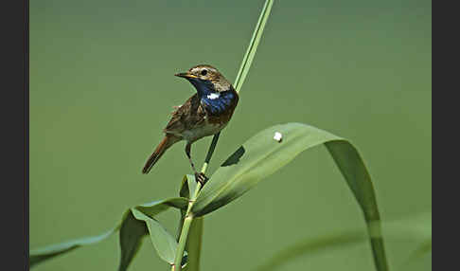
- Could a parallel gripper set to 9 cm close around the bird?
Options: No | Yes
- Yes
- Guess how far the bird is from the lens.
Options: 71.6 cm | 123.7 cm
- 71.6 cm
